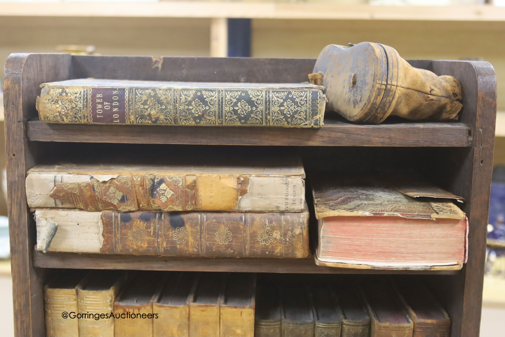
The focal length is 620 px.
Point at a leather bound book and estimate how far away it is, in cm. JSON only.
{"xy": [182, 103], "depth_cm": 65.6}
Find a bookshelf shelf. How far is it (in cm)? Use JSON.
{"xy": [263, 136], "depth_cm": 67.4}
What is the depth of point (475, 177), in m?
0.67
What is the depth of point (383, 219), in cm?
67.6
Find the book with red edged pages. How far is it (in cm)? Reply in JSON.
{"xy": [388, 225], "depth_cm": 67.6}
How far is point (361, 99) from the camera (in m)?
0.67
